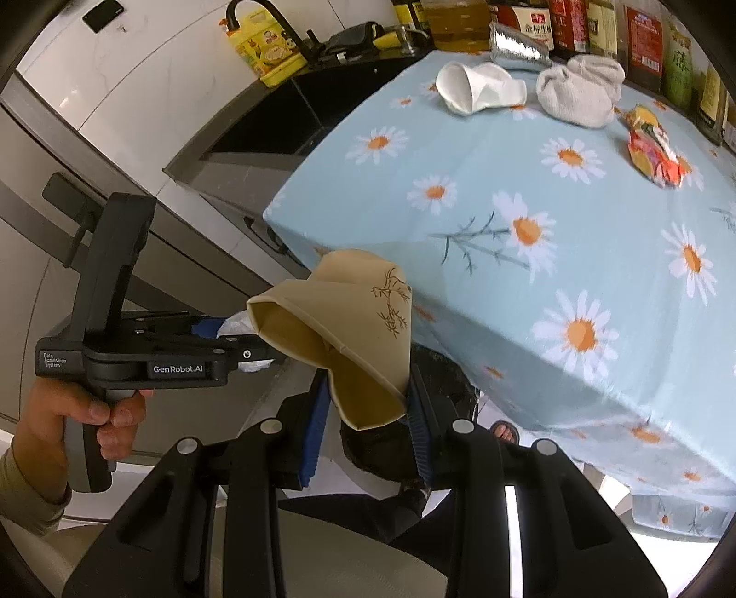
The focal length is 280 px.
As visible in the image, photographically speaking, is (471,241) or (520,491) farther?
(471,241)

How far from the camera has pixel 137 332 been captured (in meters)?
0.133

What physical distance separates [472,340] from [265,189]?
275 millimetres

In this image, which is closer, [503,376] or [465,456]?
[465,456]

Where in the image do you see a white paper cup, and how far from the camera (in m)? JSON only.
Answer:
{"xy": [478, 92], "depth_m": 0.178}

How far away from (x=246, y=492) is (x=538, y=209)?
21.4 cm

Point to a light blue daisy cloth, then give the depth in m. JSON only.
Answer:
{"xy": [574, 221], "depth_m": 0.146}

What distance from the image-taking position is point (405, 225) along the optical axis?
7.76 inches

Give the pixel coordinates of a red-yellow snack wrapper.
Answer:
(652, 152)

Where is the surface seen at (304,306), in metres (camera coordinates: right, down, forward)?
(-0.023, 0.000, 0.108)

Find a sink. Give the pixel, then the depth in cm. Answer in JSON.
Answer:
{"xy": [285, 120], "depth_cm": 59.4}

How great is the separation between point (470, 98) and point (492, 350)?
8.62 inches

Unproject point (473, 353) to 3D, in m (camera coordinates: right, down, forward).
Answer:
(0.096, 0.042, 0.235)

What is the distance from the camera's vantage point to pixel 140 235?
0.111 meters

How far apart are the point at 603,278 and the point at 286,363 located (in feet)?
4.012

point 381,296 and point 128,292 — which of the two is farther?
point 128,292

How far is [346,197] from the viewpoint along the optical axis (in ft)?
0.764

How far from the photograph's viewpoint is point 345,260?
151 millimetres

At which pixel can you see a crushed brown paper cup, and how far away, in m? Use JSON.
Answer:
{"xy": [340, 331], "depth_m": 0.109}

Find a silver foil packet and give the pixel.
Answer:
[514,48]

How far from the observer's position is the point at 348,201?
0.230 meters

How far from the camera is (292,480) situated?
64 millimetres

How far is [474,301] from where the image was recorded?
0.157m
